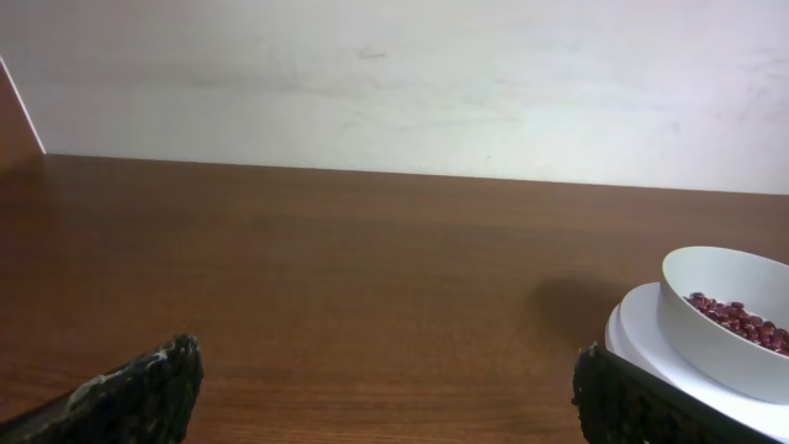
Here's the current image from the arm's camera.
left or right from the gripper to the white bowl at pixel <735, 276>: right
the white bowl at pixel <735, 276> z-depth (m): 0.310
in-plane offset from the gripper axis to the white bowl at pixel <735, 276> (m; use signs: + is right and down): (0.267, 0.102)
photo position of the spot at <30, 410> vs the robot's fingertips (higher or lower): lower
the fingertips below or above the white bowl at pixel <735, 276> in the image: below
